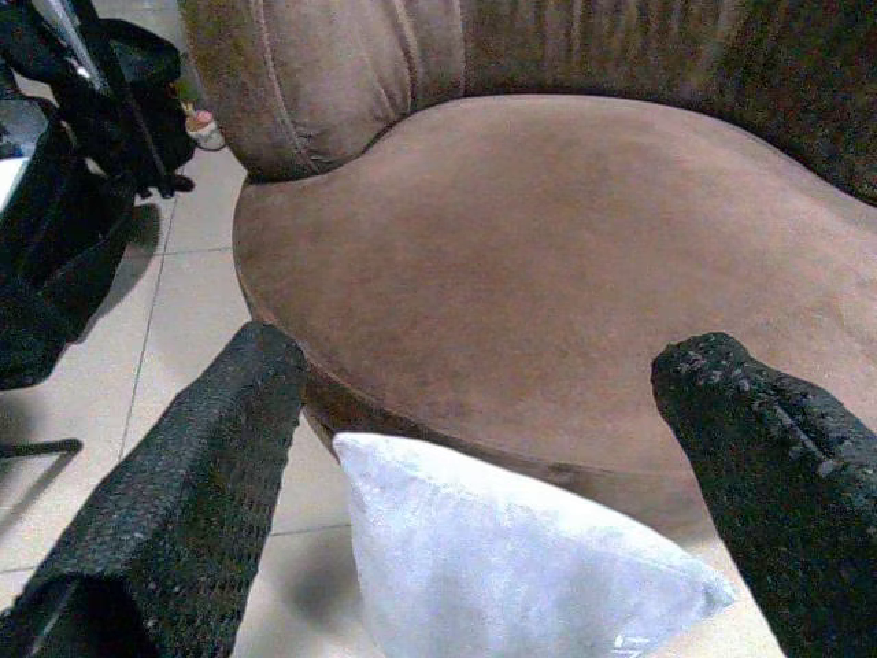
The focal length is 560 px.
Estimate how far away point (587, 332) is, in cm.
47.1
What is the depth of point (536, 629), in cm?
37.6
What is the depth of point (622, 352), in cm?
46.4
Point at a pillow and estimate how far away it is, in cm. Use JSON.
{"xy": [507, 577], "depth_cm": 37.8}
